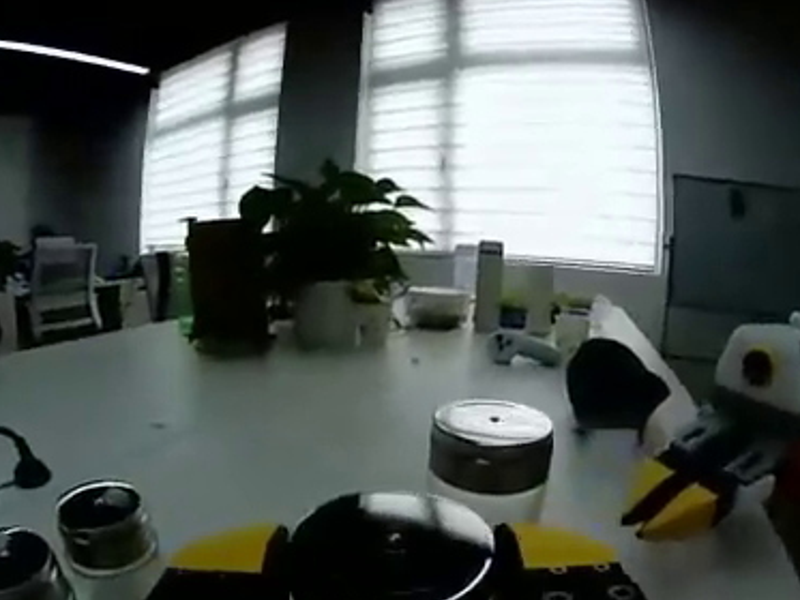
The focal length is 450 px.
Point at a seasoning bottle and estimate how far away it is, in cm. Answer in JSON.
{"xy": [389, 564], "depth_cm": 10.1}
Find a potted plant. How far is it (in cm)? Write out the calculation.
Position in the image: (335, 228)
Edge pixels: (269, 278), (413, 221)
Span in pixels = √((413 - 269)² + (278 - 221)²) = 155 px
Actual span ≈ 30.8 cm
Distance from the camera = focal length × actual span / span in pixels = 450 × 30.8 / 155 = 89.4 cm
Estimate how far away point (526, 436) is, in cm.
17.7
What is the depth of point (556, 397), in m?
0.61
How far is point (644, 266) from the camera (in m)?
2.04
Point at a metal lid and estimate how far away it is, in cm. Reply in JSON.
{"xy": [490, 442], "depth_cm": 17.3}
